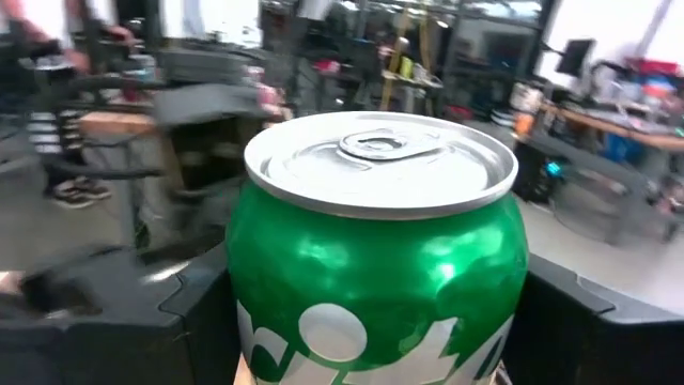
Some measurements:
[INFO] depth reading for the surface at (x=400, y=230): 0.06 m.
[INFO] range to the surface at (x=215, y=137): 0.18 m.
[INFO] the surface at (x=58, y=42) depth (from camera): 1.32 m.
